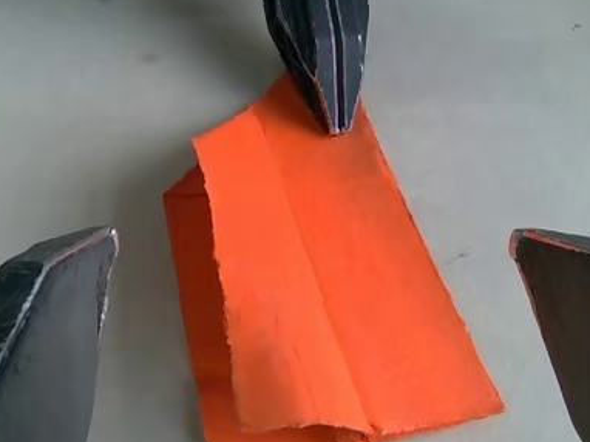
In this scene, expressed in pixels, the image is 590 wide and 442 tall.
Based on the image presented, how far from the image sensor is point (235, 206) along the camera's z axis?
160mm

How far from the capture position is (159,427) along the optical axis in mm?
139

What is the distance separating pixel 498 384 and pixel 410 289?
3.2 cm

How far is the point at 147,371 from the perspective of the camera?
0.478 feet

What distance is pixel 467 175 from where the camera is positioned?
199 millimetres

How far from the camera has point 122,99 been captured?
19.3 cm

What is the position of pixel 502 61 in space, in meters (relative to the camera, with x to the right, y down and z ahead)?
(0.082, -0.063, 0.236)

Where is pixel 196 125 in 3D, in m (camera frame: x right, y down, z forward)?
(-0.032, -0.031, 0.193)

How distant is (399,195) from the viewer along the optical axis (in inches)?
7.30

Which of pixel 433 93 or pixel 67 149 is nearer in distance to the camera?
pixel 67 149

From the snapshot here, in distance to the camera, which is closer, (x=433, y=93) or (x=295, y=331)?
(x=295, y=331)

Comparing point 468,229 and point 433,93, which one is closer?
point 468,229

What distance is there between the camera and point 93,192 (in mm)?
171

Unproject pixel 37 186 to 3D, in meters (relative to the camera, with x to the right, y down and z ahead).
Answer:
(-0.073, -0.010, 0.169)

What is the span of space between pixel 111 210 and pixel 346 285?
6.8cm

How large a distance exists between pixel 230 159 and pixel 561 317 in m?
0.102

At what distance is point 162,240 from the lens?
6.55 inches

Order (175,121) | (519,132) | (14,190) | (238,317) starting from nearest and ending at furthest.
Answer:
(238,317)
(14,190)
(175,121)
(519,132)

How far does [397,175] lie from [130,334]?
3.77 inches

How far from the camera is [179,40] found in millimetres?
213

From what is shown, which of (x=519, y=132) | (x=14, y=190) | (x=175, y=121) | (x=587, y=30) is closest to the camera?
(x=14, y=190)

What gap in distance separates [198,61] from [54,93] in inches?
1.96

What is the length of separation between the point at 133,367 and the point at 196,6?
0.460 feet
